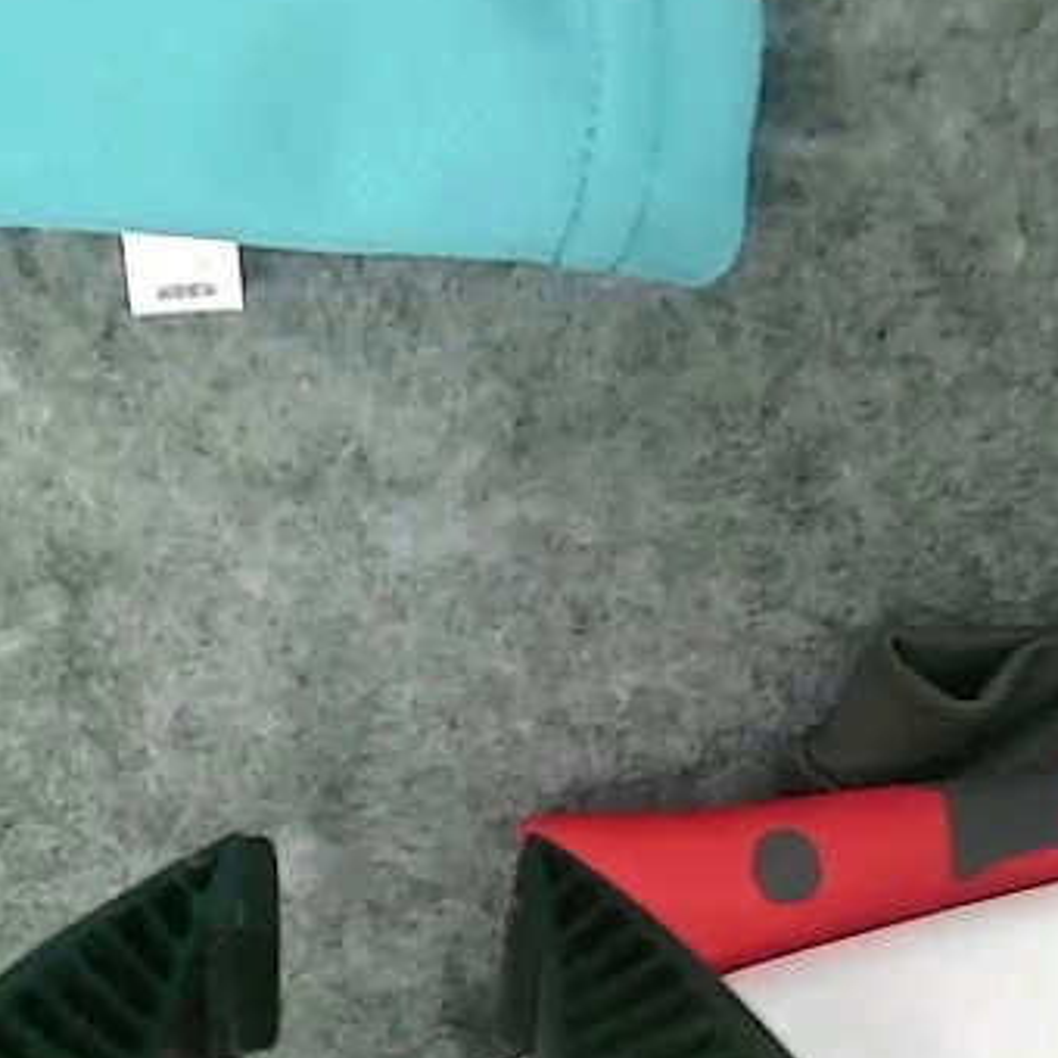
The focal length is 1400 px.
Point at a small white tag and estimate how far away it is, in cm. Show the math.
Pixel: (178, 275)
Edges: (126, 275), (241, 275)
Apparent span = 241 - 126 = 115 px
True span ≈ 1.3 cm
Distance from the camera = focal length × true span / apparent span = 1400 × 1.3 / 115 = 15.8 cm
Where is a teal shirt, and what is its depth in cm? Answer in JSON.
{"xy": [518, 82], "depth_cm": 13.8}
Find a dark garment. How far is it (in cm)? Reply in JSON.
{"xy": [941, 704], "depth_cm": 17.8}
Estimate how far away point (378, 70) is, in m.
0.14
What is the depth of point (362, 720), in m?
0.19
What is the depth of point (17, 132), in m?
0.15
